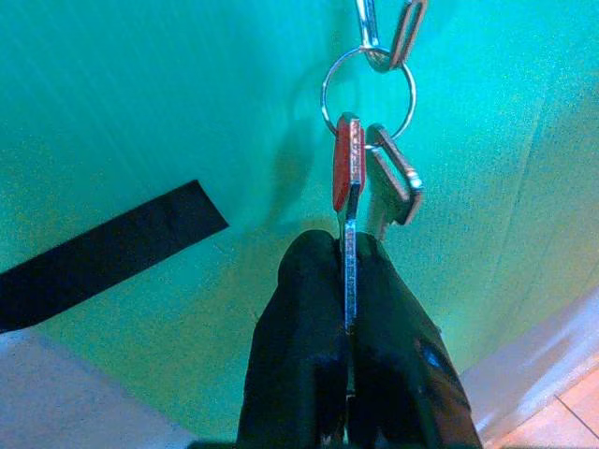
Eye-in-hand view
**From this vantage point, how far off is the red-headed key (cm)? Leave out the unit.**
7.7

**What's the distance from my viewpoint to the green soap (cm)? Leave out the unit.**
Not in view.

